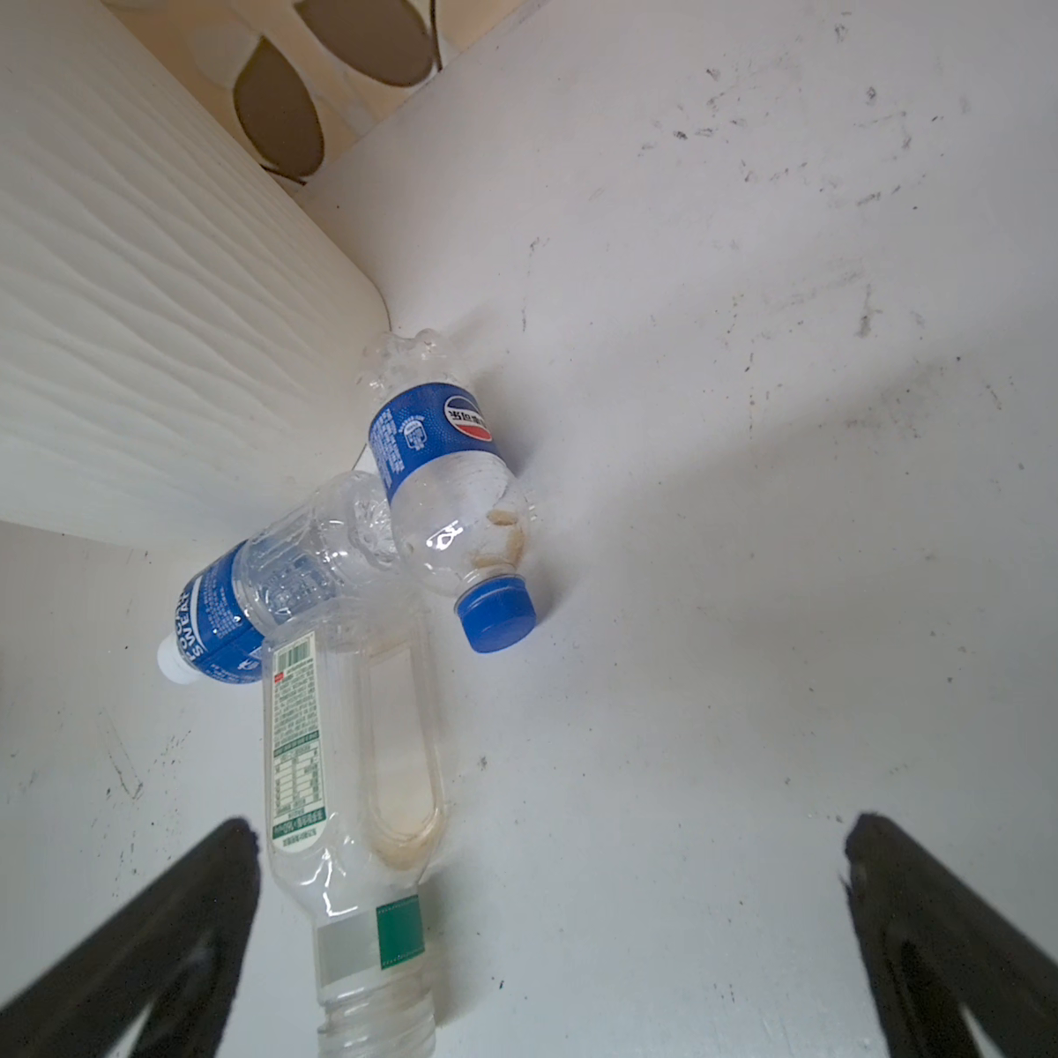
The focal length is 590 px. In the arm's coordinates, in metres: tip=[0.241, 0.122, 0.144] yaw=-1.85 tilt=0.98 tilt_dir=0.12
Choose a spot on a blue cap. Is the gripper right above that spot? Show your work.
Blue cap: pixel (498, 614)
Going straight down, the gripper lands at: (752, 826)
Offset right in the picture ~ -0.084 m
Offset up in the picture ~ 0.071 m
Picture right, in the arm's axes = (cos(yaw), sin(yaw)) = (cos(-1.85), sin(-1.85)) = (-0.276, -0.961)
Picture up, in the arm's axes = (-sin(yaw), cos(yaw)) = (0.961, -0.276)
Move = offset right * picture right + offset up * picture up = -0.084 * (-0.276, -0.961) + 0.071 * (0.961, -0.276) = (0.091, 0.061) m
Target = tip + move = (0.241, 0.122) + (0.091, 0.061) = (0.332, 0.183) m
Length of the move = sqrt(0.091**2 + 0.061**2) = 0.110 m
Lined up (within 0.02 m)? 0.110 >= 0.02, so no
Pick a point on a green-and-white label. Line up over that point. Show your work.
Green-and-white label: pixel (297, 750)
Going straight down, the gripper lands at: (752, 826)
Offset right in the picture ~ -0.163 m
Offset up in the picture ~ 0.023 m
Picture right, in the arm's axes = (cos(yaw), sin(yaw)) = (cos(-1.85), sin(-1.85)) = (-0.276, -0.961)
Picture up, in the arm's axes = (-sin(yaw), cos(yaw)) = (0.961, -0.276)
Move = offset right * picture right + offset up * picture up = -0.163 * (-0.276, -0.961) + 0.023 * (0.961, -0.276) = (0.067, 0.150) m
Target = tip + move = (0.241, 0.122) + (0.067, 0.150) = (0.308, 0.272) m
Length of the move = sqrt(0.067**2 + 0.150**2) = 0.164 m
Lined up already (within 0.02 m)? 0.164 >= 0.02, so no
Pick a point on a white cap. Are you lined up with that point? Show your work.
White cap: pixel (179, 662)
Going straight down, the gripper lands at: (752, 826)
Offset right in the picture ~ -0.294 m
Offset up in the picture ~ 0.070 m
Picture right, in the arm's axes = (cos(yaw), sin(yaw)) = (cos(-1.85), sin(-1.85)) = (-0.276, -0.961)
Picture up, in the arm's axes = (-sin(yaw), cos(yaw)) = (0.961, -0.276)
Move = offset right * picture right + offset up * picture up = -0.294 * (-0.276, -0.961) + 0.070 * (0.961, -0.276) = (0.148, 0.263) m
Target = tip + move = (0.241, 0.122) + (0.148, 0.263) = (0.389, 0.385) m
Length of the move = sqrt(0.148**2 + 0.263**2) = 0.302 m
Lined up (within 0.02 m)? 0.302 >= 0.02, so no
